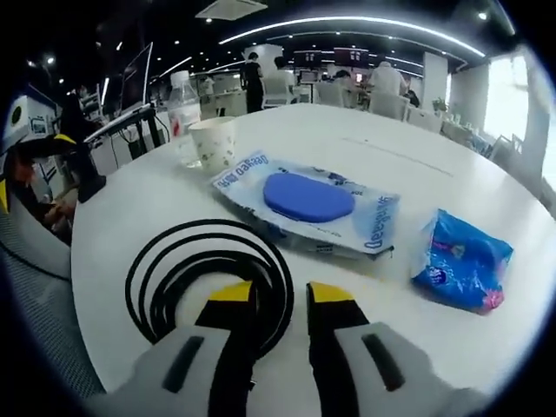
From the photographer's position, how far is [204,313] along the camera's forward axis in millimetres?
74

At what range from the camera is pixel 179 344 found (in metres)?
0.048

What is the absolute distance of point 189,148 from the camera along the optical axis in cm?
28.5

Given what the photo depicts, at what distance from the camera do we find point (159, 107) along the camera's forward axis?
4.438 metres

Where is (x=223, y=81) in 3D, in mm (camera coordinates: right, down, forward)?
(-1763, -3803, 4527)

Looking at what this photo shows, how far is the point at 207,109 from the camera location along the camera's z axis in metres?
4.853

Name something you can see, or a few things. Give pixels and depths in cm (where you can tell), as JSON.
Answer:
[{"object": "blue packet", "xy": [460, 261]}, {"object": "flat wipes pack", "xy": [308, 198], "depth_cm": 19.4}, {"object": "black cable coil", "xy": [144, 282]}, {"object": "white table", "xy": [434, 164], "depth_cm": 30.8}, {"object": "paper cup", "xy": [214, 143], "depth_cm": 23.4}, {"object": "clear bottle", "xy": [182, 113]}]

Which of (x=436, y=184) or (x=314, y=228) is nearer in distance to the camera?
(x=314, y=228)

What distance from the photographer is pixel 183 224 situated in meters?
0.131

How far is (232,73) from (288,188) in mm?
6092

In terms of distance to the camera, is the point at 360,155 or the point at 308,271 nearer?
the point at 308,271

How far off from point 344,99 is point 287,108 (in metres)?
1.635

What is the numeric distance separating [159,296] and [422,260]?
8.29 inches

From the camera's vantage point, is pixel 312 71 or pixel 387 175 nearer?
pixel 387 175

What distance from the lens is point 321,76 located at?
273.8cm

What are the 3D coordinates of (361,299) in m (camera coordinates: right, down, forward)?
(0.060, 0.070, 0.114)

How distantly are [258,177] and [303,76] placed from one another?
3.677m

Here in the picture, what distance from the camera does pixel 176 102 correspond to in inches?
9.14
